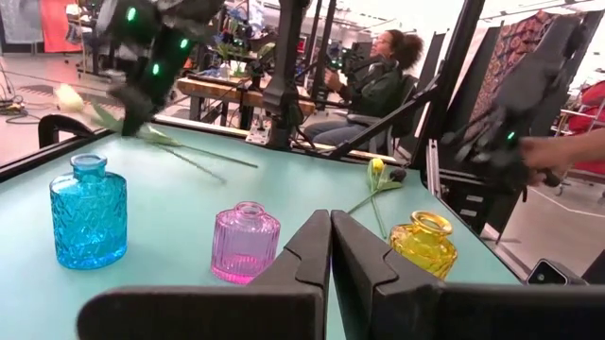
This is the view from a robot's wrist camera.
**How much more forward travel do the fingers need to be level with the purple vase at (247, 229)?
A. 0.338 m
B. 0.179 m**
B. 0.179 m

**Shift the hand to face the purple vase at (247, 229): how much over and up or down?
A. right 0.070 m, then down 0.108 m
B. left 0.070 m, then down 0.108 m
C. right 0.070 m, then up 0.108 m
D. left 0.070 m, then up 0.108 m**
B. left 0.070 m, then down 0.108 m

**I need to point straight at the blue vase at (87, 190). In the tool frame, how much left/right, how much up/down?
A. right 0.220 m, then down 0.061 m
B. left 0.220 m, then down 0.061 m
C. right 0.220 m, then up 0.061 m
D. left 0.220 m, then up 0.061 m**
B. left 0.220 m, then down 0.061 m

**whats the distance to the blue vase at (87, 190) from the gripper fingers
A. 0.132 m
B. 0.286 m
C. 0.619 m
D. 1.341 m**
B. 0.286 m

